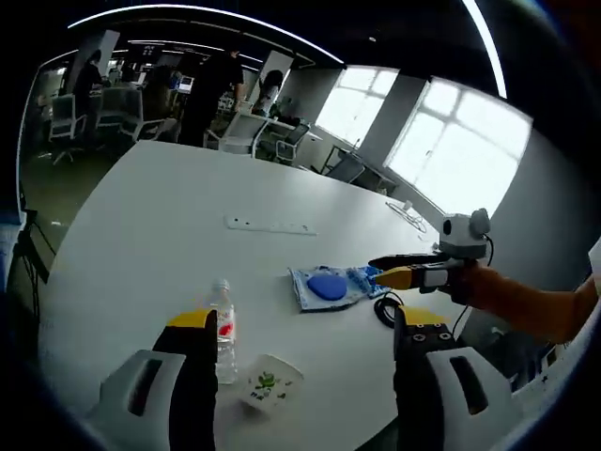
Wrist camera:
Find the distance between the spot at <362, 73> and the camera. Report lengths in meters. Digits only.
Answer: 3.174
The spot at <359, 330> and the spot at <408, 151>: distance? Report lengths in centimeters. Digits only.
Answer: 283.2
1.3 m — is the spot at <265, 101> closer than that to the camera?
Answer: No
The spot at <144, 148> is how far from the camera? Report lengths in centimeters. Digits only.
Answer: 61.0
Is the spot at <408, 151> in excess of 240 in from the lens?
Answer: No
